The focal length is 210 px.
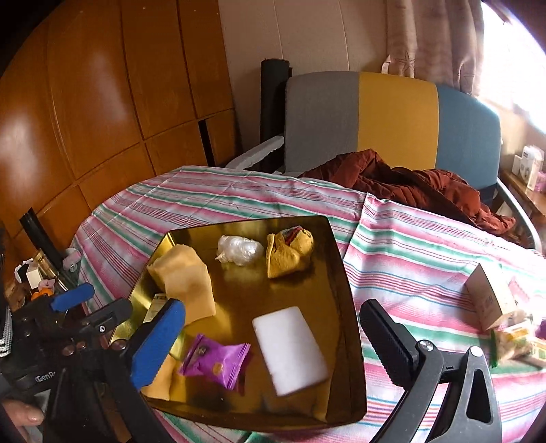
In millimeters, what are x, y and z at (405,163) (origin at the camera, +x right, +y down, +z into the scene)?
(598, -335, 754)

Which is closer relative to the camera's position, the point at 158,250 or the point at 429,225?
the point at 158,250

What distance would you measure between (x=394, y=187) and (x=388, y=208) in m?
0.126

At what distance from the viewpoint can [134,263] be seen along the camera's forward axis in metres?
0.365

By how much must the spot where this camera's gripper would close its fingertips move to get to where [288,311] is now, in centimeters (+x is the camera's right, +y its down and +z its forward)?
(1.8, 4.7, 10.2)

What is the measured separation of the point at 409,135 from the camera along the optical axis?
0.687 m

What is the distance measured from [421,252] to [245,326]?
30.7 centimetres

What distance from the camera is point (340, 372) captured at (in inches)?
7.20

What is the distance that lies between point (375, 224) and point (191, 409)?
1.383 ft

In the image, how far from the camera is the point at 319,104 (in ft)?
2.750

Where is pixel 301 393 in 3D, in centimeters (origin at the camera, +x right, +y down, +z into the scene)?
(3.1, 15.9, 17.1)

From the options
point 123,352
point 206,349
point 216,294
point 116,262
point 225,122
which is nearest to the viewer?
point 123,352

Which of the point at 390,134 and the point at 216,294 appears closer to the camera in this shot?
the point at 216,294

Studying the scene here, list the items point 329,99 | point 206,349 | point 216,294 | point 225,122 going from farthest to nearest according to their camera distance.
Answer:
point 225,122, point 329,99, point 216,294, point 206,349

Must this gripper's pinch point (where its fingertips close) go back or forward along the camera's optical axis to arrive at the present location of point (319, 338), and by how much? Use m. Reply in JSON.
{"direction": "forward", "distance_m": 0.089}

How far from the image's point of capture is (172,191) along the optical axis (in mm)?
618

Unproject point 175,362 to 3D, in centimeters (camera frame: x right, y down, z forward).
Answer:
(-11.8, 15.3, 20.6)

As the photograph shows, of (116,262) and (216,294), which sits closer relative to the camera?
(216,294)

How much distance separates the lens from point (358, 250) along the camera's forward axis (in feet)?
1.067

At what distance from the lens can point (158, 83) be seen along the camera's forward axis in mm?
725

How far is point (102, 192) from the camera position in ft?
2.201

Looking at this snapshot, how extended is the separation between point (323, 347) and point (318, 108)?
1.000 m

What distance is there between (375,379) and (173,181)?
78.4 cm

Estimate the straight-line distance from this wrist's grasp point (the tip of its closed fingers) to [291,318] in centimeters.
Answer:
11.0

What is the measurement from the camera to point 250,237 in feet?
1.134

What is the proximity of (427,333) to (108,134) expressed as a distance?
1147 millimetres

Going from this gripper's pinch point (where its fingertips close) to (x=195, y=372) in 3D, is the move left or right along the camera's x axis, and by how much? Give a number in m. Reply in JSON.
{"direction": "left", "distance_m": 0.082}
